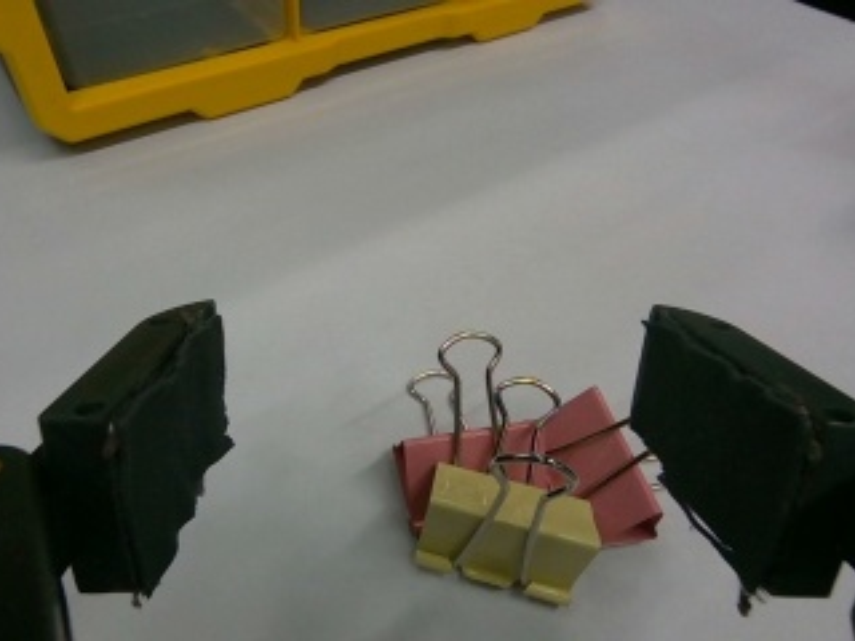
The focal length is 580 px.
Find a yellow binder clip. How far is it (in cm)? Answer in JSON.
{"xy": [525, 540], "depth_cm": 14.4}
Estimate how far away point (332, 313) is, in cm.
21.8
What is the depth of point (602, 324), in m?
0.22
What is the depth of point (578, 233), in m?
0.26
